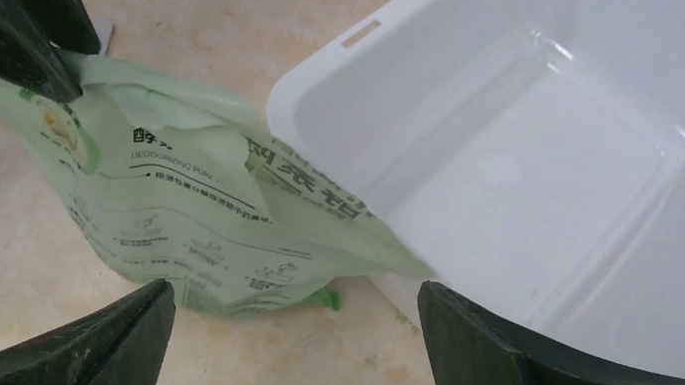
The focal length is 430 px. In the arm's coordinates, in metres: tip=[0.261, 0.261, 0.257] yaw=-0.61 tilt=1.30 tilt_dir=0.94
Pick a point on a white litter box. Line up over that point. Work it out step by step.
White litter box: at (513, 113)
Going straight down, the gripper lands at: (285, 372)
Error right in the image: about 0.245 m
Error up in the image: about 0.270 m
Image right, in the arm's axes = (cos(yaw), sin(yaw)) = (cos(-0.61), sin(-0.61)) = (0.820, -0.573)
Image up, in the arm's axes = (-sin(yaw), cos(yaw)) = (0.573, 0.820)
Move = error right * image right + error up * image up = 0.245 * (0.820, -0.573) + 0.270 * (0.573, 0.820) = (0.356, 0.081) m
Goal = tip + move = (0.261, 0.261) + (0.356, 0.081) = (0.617, 0.342) m
Length of the move = sqrt(0.356^2 + 0.081^2) = 0.365 m
Lined up already (within 0.02 m)? 0.365 >= 0.02, so no
